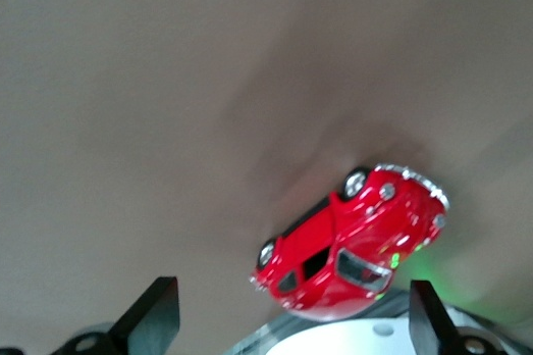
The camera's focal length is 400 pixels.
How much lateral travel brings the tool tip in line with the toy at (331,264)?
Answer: Should be 1.4 centimetres to the right.
